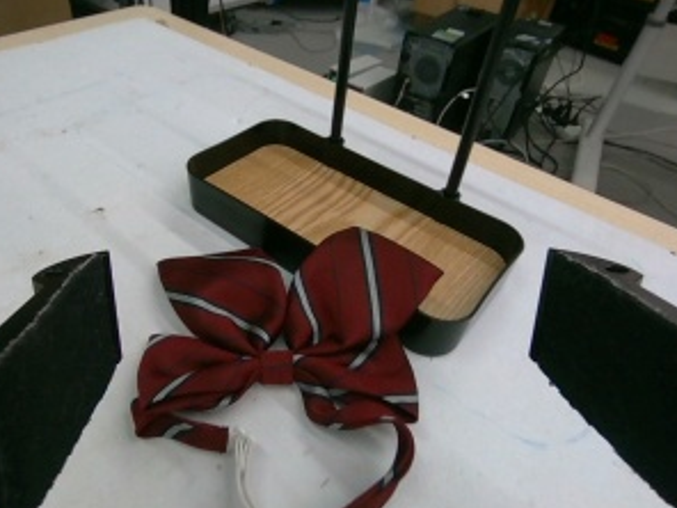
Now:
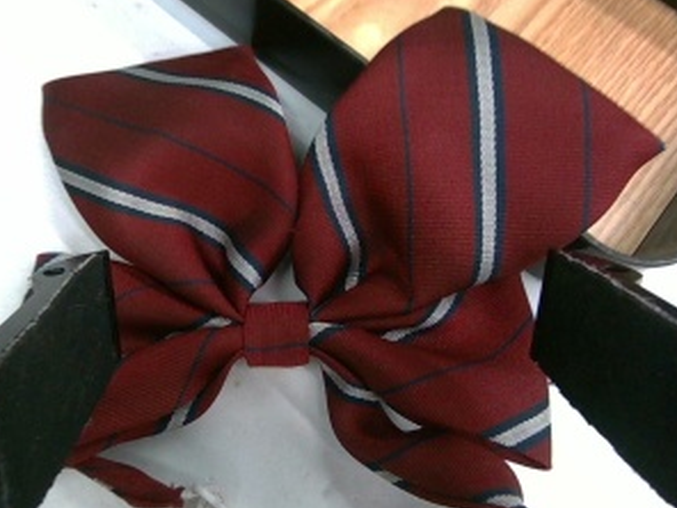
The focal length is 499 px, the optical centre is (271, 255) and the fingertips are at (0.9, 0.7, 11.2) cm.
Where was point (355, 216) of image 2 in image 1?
[315, 311]
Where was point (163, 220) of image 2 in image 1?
[219, 315]
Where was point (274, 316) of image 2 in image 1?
[276, 355]
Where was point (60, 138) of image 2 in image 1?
[169, 280]
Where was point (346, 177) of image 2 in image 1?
[309, 293]
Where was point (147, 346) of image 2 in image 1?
[207, 369]
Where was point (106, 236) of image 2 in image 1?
[189, 323]
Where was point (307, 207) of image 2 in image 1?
[292, 308]
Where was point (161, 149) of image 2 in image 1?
[220, 284]
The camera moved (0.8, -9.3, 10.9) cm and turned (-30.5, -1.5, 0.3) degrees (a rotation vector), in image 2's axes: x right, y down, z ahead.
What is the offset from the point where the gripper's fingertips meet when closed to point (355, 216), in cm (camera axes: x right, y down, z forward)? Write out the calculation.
In image 1: (315, 311)
Lens distortion: small
Without the rotation = (315, 311) rotated by (30.5, 1.5, -0.3) degrees = (333, 31)
Shift in y = 31 − 216 = -185 px
Pixels from centre = 31 − 255 = -224 px
Depth = (focal length × move down − pixels from centre × move ahead) ÷ shift = (499 × (-9.3) − (-224) × 10.9) ÷ (-185) = (-4640.7 − (-2441.6)) ÷ (-185) = -2199.1 ÷ (-185) = 11.9 cm
Right of the camera = (x − centre x) × depth ÷ focal length = (355 − 271) × 11.9 ÷ 499 = 2.0 cm
Down from the camera = (y − centre y) × depth ÷ focal length = (216 − 255) × 11.9 ÷ 499 = -0.9 cm
From the fingertips = (right, down, depth) − fingertips = (2.0, -0.9, 11.9) − (0.9, 0.7, 11.2) = (1.1, -1.6, 0.7) cm
Between the fingers? maybe
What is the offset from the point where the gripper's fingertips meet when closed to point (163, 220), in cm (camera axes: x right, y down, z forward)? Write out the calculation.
In image 1: (219, 315)
Lens distortion: small
Without the rotation = (219, 315) rotated by (30.5, 1.5, -0.3) degrees = (228, 37)
Shift in y = 37 − 220 = -183 px
Pixels from centre = 37 − 255 = -218 px
Depth = (focal length × move down − pixels from centre × move ahead) ÷ shift = (499 × (-9.3) − (-218) × 10.9) ÷ (-183) = (-4640.7 − (-2376.2)) ÷ (-183) = -2264.5 ÷ (-183) = 12.4 cm
Right of the camera = (x − centre x) × depth ÷ focal length = (163 − 271) × 12.4 ÷ 499 = -2.7 cm
Down from the camera = (y − centre y) × depth ÷ focal length = (220 − 255) × 12.4 ÷ 499 = -0.9 cm
From the fingertips = (right, down, depth) − fingertips = (-2.7, -0.9, 12.4) − (0.9, 0.7, 11.2) = (-3.6, -1.6, 1.2) cm
Between the fingers? maybe
